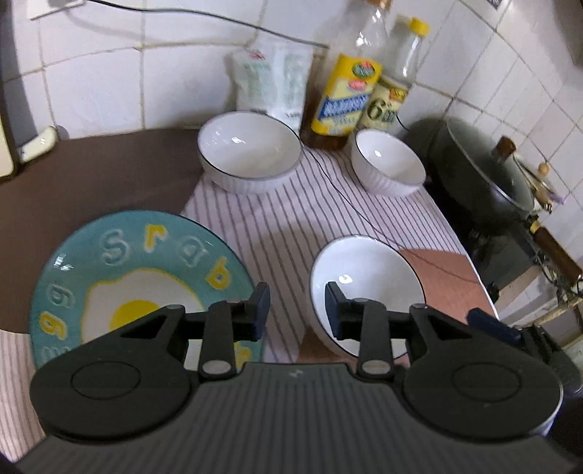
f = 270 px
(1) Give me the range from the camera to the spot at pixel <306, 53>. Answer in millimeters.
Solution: about 341 millimeters
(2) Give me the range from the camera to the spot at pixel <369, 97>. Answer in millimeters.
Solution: about 395 millimeters
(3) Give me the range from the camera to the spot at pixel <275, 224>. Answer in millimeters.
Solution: about 314 millimeters
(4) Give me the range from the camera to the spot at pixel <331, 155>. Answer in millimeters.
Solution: about 425 millimeters
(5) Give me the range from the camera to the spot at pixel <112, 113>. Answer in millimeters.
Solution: about 307 millimeters
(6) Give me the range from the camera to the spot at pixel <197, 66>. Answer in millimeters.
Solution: about 309 millimeters
